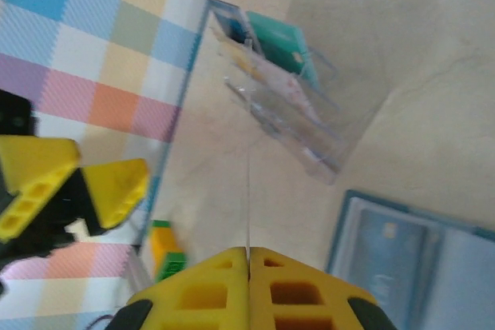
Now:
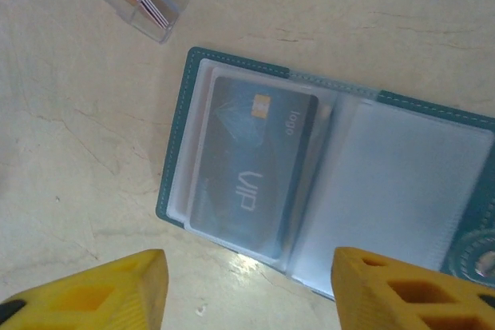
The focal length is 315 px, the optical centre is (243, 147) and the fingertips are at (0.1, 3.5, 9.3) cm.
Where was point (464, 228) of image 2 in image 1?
out of view
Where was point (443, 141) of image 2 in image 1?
out of view
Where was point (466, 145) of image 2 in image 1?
out of view
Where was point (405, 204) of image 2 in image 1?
out of view
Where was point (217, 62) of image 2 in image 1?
[362, 199]
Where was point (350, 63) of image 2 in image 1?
[453, 205]
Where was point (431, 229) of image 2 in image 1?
out of view
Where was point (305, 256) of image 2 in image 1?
out of view
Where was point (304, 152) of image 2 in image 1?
[420, 265]
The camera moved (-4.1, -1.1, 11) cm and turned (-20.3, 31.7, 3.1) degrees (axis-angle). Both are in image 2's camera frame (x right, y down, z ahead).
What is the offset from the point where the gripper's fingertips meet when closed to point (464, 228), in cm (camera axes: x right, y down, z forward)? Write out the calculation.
Match in image 1: out of view, so can't triangulate
Depth by eye ≈ 12.9 cm
Right of the camera ≈ 9.2 cm
Down from the camera ≈ 3.4 cm
From the fingertips = (right, down, depth) − fingertips = (9.2, 3.4, 12.9) − (0.1, 3.5, 9.3) = (9.1, -0.1, 3.6) cm
Would closing now pinch that exact spot? no
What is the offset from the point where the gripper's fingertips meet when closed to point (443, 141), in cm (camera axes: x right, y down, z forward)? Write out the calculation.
Match in image 1: out of view, so can't triangulate
Depth by eye ≈ 12.9 cm
Right of the camera = (x − centre x) × depth ÷ focal length = (443 − 243) × 12.9 ÷ 315 = 8.2 cm
Down from the camera = (y − centre y) × depth ÷ focal length = (141 − 147) × 12.9 ÷ 315 = -0.2 cm
From the fingertips = (right, down, depth) − fingertips = (8.2, -0.2, 12.9) − (0.1, 3.5, 9.3) = (8.1, -3.7, 3.6) cm
Would closing now pinch that exact spot? no
